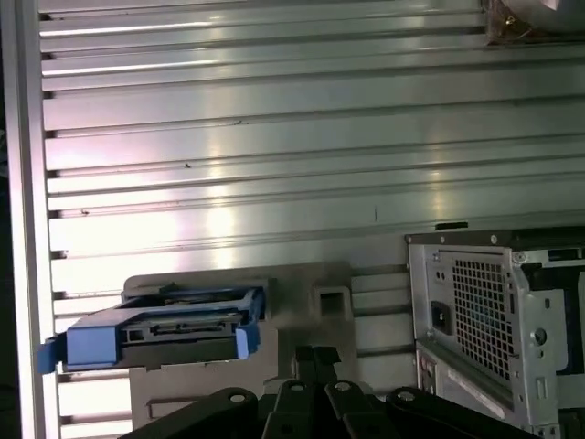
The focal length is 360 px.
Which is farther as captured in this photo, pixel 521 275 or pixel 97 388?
pixel 97 388

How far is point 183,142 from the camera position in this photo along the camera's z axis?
0.361m

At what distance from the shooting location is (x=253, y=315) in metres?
0.222

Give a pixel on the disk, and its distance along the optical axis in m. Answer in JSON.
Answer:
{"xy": [165, 329], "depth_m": 0.200}

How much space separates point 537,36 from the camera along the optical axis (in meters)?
0.363

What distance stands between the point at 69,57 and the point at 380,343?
424 millimetres

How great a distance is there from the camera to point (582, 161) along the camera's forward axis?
369 millimetres

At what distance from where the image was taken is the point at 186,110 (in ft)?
1.188

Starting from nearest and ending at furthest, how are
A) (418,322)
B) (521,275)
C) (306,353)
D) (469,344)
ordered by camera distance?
(306,353) → (521,275) → (469,344) → (418,322)

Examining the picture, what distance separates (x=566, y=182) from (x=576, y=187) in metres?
0.012

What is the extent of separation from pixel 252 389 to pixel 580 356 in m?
0.257

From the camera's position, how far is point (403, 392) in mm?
112

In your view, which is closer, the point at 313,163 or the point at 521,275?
the point at 521,275

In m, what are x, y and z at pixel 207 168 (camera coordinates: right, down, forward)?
(-0.082, -0.054, 0.360)

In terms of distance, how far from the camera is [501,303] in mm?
227

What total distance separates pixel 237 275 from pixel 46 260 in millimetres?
188

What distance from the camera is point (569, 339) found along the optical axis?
190 mm

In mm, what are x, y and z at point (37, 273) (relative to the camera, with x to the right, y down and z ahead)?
(-247, 49, 351)
